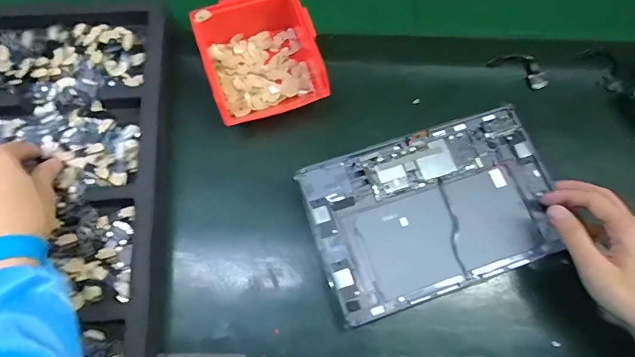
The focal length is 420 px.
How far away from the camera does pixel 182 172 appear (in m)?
0.47

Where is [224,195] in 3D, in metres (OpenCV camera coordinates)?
(-0.106, 0.020, 0.482)

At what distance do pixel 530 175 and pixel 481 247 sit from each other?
9.7cm

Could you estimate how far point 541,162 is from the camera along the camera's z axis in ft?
1.44

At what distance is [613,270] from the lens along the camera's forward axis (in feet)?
1.17

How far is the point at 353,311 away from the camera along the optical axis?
0.40m

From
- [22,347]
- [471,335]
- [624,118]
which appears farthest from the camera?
[624,118]

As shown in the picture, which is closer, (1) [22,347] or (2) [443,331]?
(1) [22,347]

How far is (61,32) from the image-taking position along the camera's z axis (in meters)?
0.50

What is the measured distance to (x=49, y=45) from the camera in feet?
1.63

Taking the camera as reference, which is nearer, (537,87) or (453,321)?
(453,321)

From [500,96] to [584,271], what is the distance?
226 mm

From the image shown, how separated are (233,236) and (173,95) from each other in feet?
0.58

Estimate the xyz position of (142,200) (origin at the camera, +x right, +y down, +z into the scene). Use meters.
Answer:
(-0.175, 0.022, 0.424)

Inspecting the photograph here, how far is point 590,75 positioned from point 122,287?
55.2 centimetres

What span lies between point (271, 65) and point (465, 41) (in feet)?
0.77

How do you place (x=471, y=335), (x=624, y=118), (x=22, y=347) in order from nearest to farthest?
(x=22, y=347) → (x=471, y=335) → (x=624, y=118)

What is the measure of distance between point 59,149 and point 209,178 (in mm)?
162

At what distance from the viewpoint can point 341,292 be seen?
401 millimetres

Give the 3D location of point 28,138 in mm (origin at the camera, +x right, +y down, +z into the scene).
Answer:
(-318, -44, 468)

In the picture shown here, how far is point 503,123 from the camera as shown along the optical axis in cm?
45.4

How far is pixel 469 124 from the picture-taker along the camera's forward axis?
1.509ft
